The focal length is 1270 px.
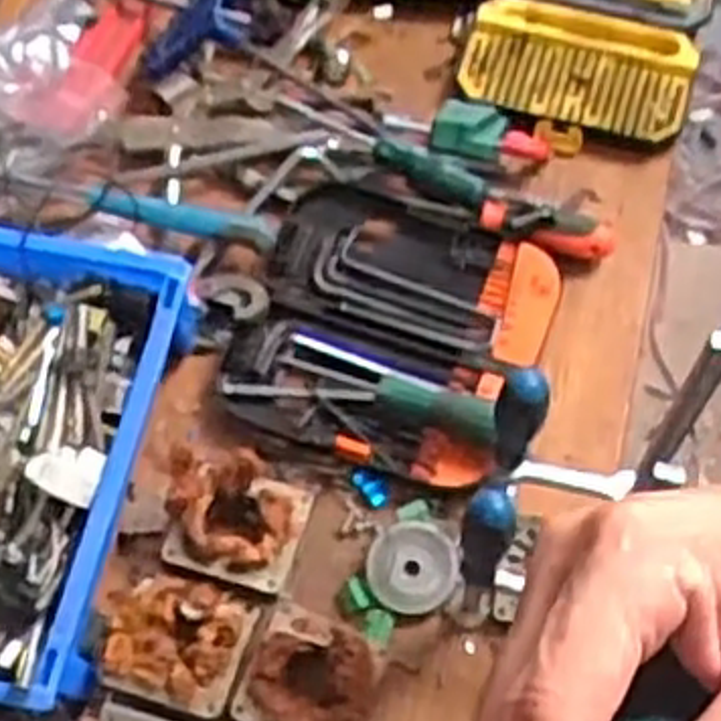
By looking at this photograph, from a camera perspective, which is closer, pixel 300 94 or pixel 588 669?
pixel 588 669

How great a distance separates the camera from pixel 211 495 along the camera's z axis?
888 mm

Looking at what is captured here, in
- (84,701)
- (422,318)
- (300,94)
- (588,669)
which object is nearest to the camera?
(588,669)

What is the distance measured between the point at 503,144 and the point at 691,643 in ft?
2.649

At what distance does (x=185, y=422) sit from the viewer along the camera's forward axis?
3.157 feet

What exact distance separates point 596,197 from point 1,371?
1.570ft

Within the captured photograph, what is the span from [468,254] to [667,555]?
73.9 centimetres

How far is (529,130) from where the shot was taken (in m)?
1.043

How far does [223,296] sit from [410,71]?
27.8 centimetres

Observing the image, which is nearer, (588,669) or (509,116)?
(588,669)

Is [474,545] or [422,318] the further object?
[422,318]

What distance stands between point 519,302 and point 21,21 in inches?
18.37

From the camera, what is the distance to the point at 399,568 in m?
0.880

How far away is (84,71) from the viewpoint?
105.5cm

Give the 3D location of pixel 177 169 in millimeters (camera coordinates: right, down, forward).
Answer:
(-148, -155, 1048)

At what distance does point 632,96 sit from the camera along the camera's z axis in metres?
1.056

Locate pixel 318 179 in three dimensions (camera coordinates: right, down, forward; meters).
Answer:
(-0.033, -0.147, 1.043)

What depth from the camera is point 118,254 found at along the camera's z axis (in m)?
0.912

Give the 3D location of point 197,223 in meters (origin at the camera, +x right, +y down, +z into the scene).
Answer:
(-0.126, -0.106, 0.999)

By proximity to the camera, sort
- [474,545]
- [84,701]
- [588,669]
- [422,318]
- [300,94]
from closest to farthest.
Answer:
[588,669]
[474,545]
[84,701]
[422,318]
[300,94]

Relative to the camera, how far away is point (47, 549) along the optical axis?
0.855 meters

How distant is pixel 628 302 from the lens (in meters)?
1.003

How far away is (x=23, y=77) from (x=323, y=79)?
0.798 ft
